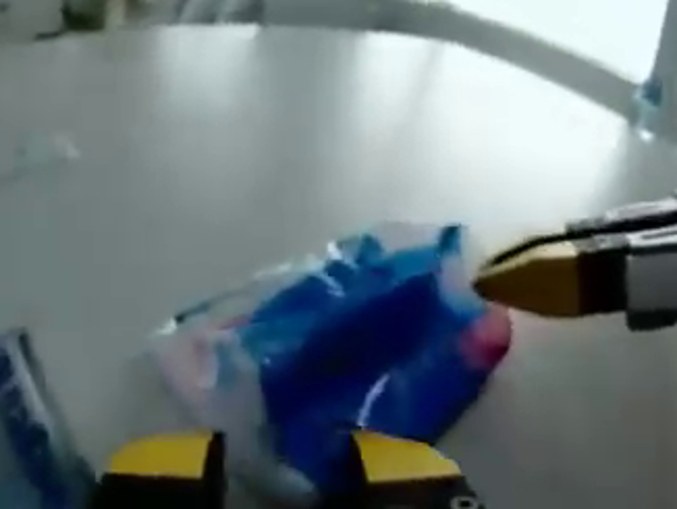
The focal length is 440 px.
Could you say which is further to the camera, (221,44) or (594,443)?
(221,44)

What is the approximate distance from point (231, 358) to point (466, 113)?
1.871 ft

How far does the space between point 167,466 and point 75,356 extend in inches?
3.93

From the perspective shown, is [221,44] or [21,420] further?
[221,44]

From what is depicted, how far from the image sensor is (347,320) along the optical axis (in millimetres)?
150

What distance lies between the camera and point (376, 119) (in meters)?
0.471

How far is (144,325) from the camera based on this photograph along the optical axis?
0.569 ft

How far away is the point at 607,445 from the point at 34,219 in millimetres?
328

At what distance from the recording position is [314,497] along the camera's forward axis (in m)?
0.114

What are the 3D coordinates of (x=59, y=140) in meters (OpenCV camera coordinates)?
(-0.225, -0.094, 0.298)

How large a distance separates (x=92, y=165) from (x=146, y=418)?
0.695ft

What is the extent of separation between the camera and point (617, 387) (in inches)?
7.87

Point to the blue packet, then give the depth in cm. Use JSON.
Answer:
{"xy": [345, 354], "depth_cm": 15.0}

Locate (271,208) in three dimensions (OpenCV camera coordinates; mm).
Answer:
(-42, -29, 272)

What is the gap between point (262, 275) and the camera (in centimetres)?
21.6

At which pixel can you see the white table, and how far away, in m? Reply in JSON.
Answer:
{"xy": [221, 136], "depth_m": 0.353}

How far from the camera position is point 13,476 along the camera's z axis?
0.305 ft

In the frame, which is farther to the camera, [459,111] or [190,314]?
[459,111]

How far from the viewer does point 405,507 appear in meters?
0.080
